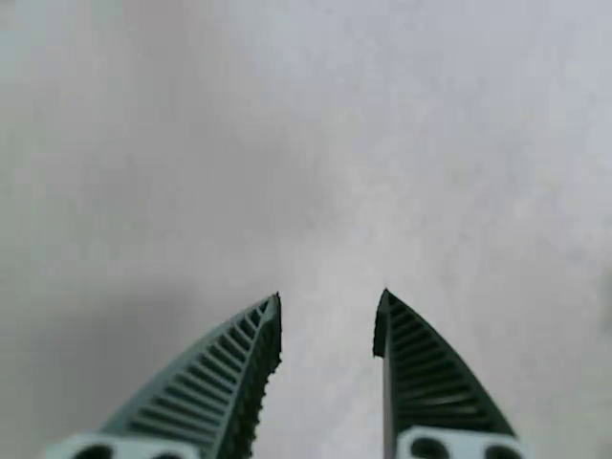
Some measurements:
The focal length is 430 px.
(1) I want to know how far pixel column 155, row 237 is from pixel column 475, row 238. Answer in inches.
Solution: That's roughly 4.5 in.
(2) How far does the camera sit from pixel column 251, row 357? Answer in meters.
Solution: I'd say 0.100 m.
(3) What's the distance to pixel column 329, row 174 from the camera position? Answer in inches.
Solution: It's 6.1 in away.
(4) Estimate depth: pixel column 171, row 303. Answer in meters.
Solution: 0.160 m.
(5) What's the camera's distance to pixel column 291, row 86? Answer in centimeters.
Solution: 15.4 cm, roughly.
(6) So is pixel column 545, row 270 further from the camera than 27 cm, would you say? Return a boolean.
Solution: False
